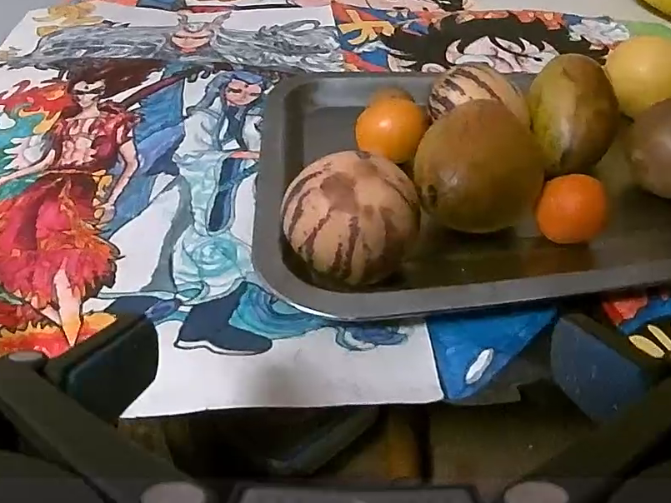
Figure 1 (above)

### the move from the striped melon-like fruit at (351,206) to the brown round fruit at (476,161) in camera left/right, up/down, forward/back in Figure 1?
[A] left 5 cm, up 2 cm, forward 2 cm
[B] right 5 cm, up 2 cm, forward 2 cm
B

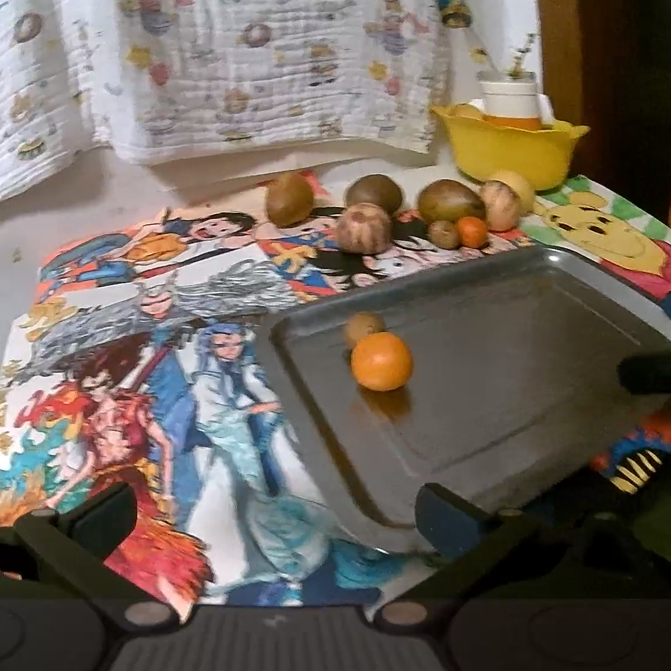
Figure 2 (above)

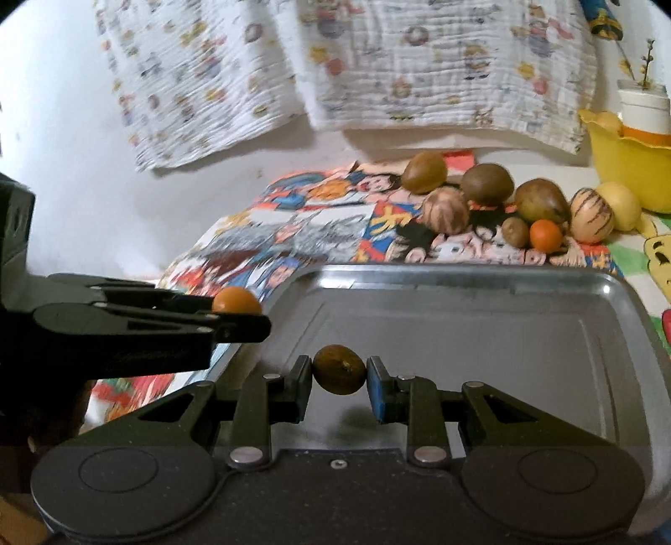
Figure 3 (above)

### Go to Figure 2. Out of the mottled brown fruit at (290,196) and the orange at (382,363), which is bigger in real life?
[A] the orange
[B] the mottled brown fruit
B

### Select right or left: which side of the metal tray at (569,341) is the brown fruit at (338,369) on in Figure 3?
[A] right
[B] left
B

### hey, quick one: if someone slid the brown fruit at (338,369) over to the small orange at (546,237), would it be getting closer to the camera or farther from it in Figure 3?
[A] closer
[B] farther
B

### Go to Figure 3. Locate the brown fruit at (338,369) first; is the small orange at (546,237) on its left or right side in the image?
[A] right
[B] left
A

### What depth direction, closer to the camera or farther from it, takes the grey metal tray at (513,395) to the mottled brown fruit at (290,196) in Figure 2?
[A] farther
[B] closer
A

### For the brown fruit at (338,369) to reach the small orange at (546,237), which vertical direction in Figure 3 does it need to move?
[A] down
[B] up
B

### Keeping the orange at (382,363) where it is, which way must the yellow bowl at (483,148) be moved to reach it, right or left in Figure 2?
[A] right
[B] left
B

